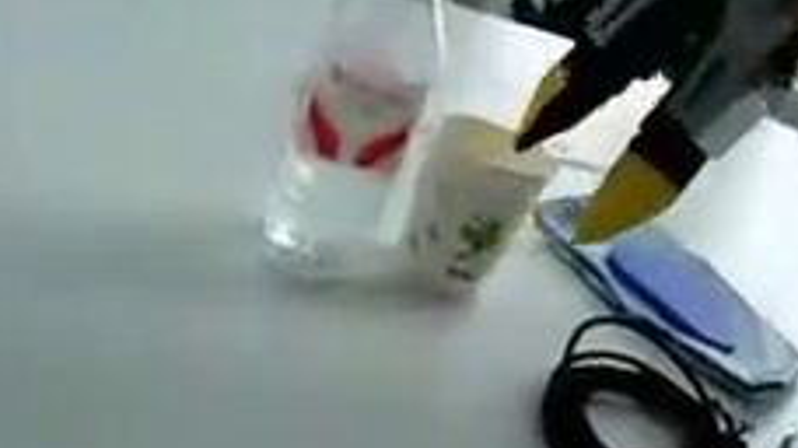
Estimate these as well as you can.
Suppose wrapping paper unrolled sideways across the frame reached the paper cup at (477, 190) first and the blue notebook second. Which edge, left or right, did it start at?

left

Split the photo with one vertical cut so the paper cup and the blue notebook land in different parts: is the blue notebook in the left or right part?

right

